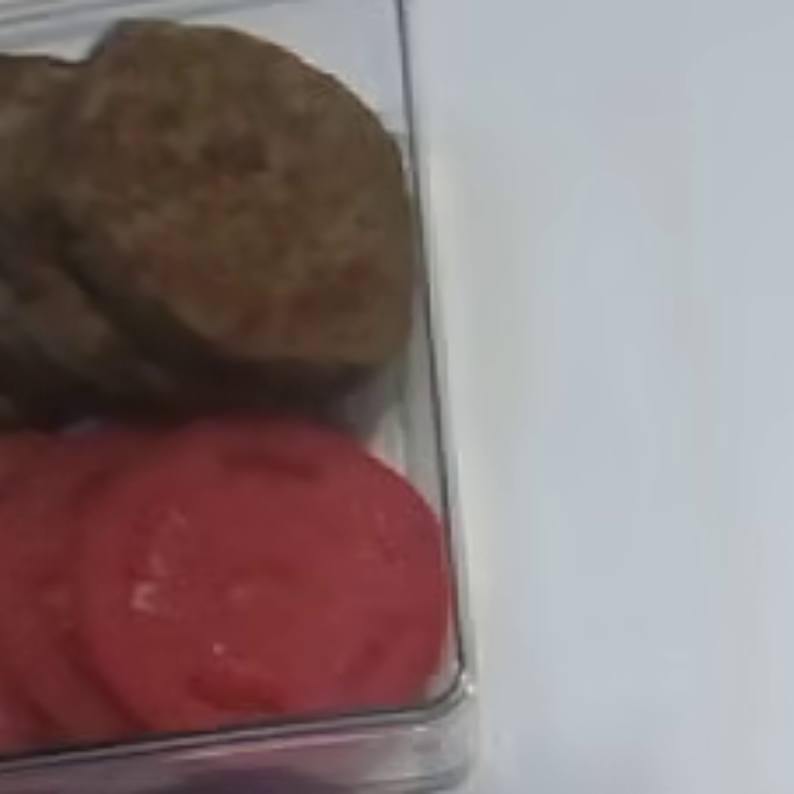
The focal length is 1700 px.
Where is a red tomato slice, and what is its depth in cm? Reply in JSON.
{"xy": [257, 568], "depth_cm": 35.7}
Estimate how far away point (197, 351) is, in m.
0.36
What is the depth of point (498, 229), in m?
0.42
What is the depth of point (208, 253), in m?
0.36
